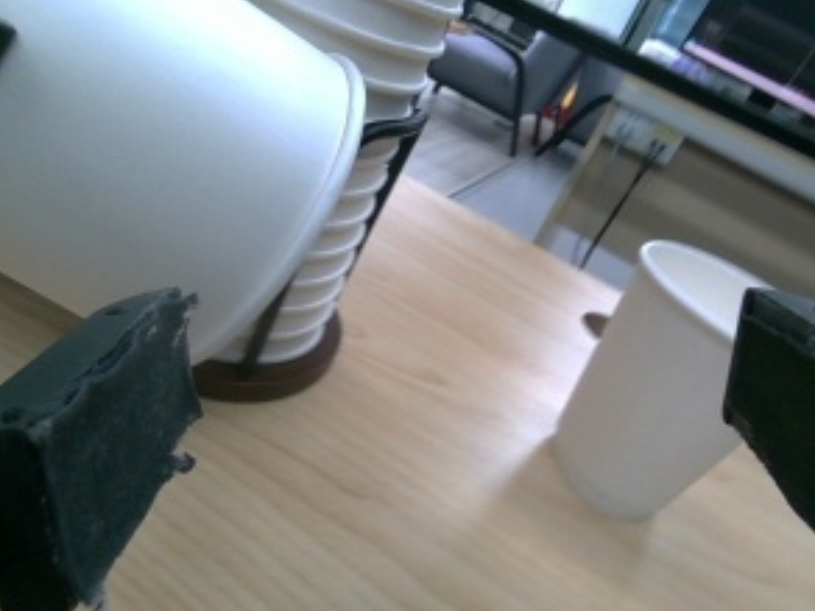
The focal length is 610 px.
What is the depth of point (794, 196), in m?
1.423
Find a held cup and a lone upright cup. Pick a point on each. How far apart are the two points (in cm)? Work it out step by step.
Held cup: at (124, 126), depth ≈ 10.4 cm
Lone upright cup: at (657, 378), depth ≈ 24.5 cm
Difference in the image plane ≈ 16.4 cm
Depth difference = 24.5 - 10.4 = 14.1 cm
Straight-line distance = √(difference in the image plane² + depth difference²) = √(16.4² + 14.1²) = 21.6 cm
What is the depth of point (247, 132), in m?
0.115
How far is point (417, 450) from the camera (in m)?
0.268
